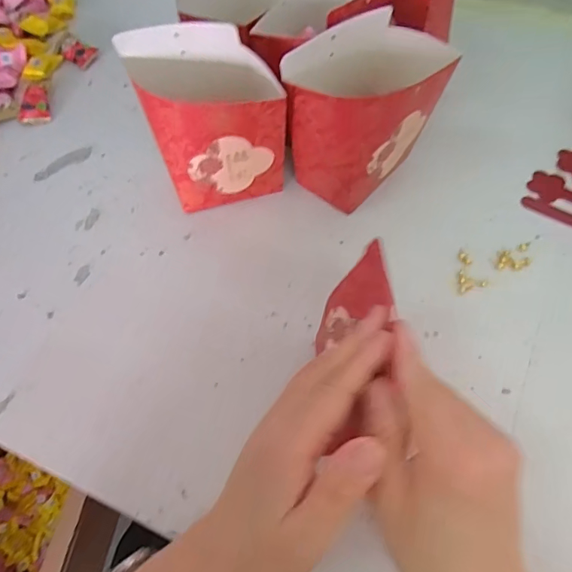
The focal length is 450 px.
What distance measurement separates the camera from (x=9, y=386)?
37.8 cm

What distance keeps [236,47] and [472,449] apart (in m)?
0.331

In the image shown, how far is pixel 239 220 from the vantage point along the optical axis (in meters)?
0.450

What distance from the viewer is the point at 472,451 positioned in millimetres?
204

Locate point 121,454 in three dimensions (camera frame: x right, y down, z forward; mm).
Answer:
(-127, 130, 349)

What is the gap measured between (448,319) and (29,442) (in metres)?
0.354

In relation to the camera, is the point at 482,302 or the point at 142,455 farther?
the point at 482,302

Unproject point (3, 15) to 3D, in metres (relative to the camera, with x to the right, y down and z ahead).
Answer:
(-0.365, -0.350, 0.586)

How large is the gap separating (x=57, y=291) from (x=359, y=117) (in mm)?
308

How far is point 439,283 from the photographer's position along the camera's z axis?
0.403 metres

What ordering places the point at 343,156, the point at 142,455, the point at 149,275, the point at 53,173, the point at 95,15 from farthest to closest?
the point at 95,15, the point at 53,173, the point at 149,275, the point at 343,156, the point at 142,455

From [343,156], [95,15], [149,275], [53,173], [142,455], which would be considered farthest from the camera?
[95,15]

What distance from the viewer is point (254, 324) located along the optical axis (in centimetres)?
39.5

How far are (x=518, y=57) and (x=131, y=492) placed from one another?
57.9 centimetres

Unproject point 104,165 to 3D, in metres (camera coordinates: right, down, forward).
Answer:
(-0.197, -0.130, 0.492)

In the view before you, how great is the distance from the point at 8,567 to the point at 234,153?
3.290 feet

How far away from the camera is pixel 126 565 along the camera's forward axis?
0.266m

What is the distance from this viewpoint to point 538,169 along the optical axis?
0.461 m

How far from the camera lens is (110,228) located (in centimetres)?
45.0

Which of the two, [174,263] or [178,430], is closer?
[178,430]

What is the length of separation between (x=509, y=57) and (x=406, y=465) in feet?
1.616

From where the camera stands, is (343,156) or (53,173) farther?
(53,173)

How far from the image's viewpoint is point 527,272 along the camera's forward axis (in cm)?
40.2
